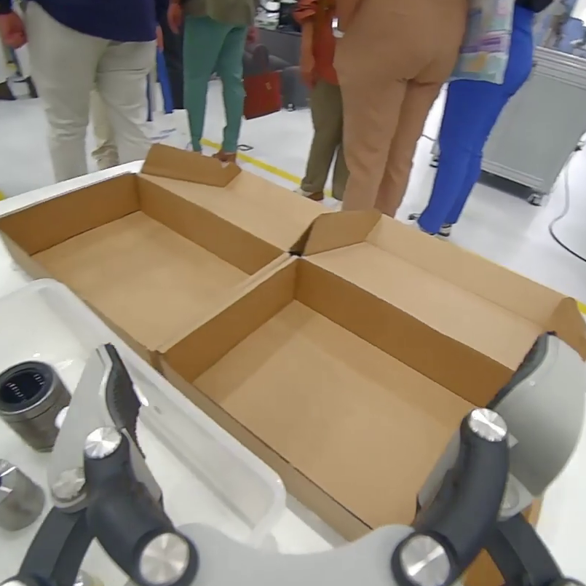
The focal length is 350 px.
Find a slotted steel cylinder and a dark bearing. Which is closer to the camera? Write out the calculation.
Slotted steel cylinder: pixel (0, 493), depth ≈ 23.4 cm
Dark bearing: pixel (29, 404), depth ≈ 26.1 cm
Depths: 23.4 < 26.1
Answer: slotted steel cylinder
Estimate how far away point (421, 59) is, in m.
0.958
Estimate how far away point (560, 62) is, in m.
2.062
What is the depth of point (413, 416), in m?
0.369
